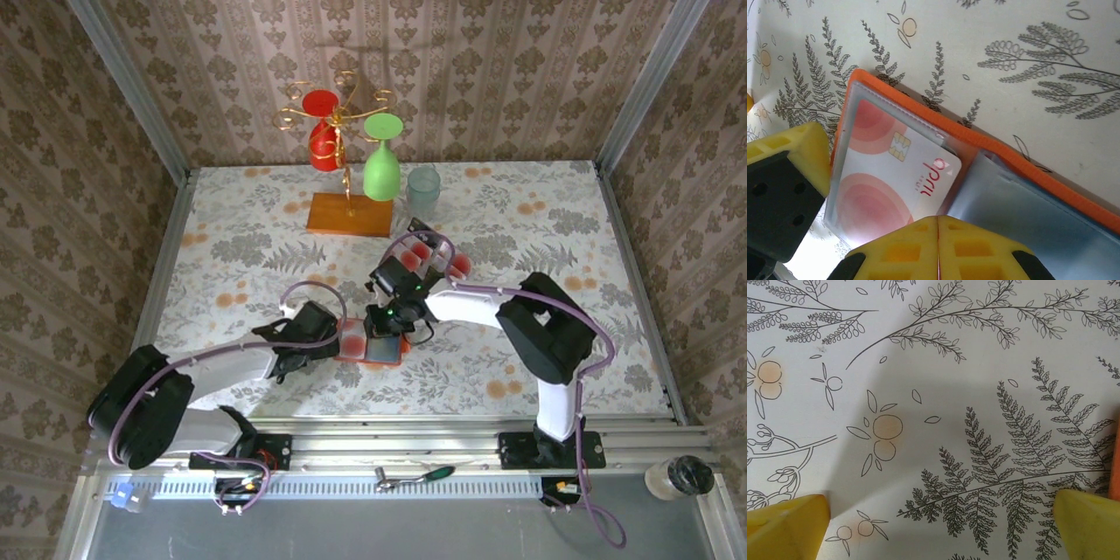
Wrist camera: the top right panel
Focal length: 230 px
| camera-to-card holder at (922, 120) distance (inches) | 3.8 |
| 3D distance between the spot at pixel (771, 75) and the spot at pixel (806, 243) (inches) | 5.4 |
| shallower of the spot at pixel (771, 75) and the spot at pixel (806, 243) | spot at pixel (771, 75) |
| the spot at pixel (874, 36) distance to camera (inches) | 4.2 |
